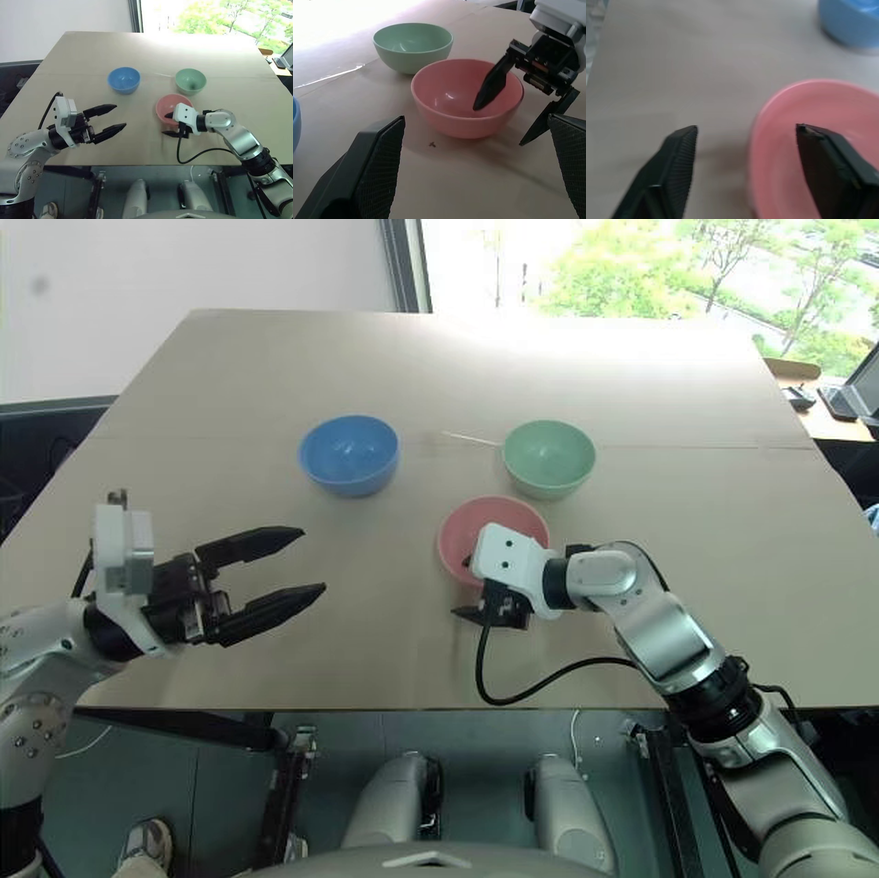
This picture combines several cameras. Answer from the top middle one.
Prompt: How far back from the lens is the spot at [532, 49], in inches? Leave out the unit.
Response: 9.2

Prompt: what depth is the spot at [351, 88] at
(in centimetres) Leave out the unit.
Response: 39.4

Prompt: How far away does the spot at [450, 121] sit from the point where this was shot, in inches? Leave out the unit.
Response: 9.9

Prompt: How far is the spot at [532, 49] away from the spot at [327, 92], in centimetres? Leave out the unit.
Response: 30.3

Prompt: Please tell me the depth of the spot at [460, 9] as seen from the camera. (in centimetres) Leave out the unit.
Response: 75.5

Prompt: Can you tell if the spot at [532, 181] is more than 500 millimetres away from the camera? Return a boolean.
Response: False

